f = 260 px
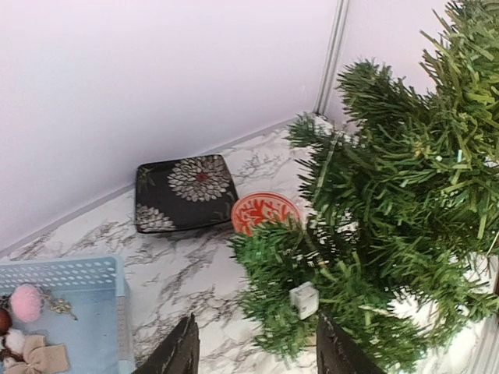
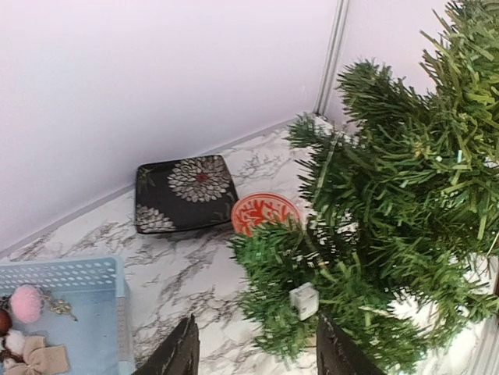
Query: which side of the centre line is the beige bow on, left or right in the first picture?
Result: left
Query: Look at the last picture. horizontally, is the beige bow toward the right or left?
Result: left
